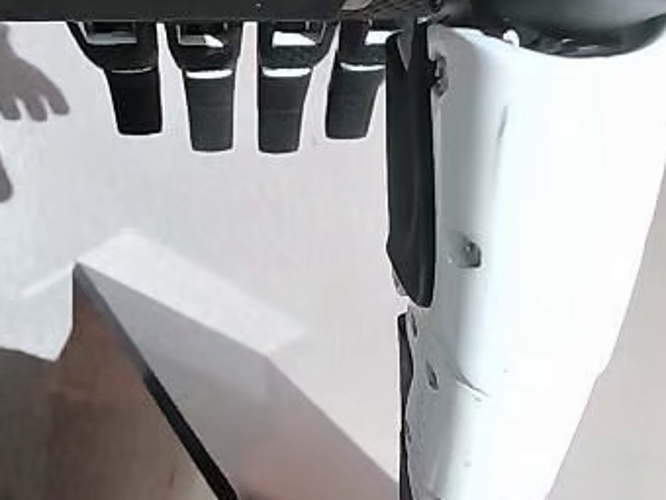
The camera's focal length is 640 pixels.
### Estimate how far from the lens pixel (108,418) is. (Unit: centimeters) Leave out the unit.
64.7

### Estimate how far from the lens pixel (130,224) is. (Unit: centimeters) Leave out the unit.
62.6

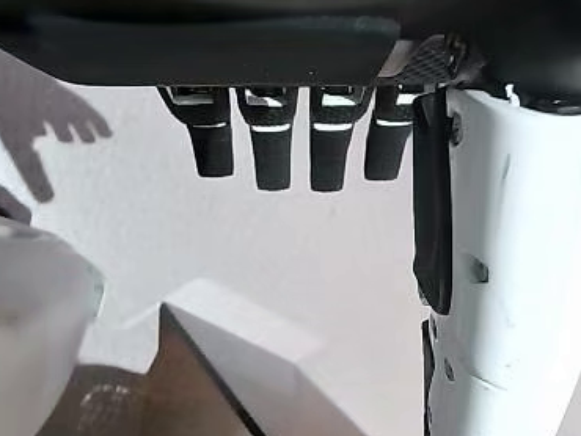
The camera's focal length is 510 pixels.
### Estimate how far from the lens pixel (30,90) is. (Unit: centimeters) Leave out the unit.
56.9

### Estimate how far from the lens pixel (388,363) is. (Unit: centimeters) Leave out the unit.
95.3

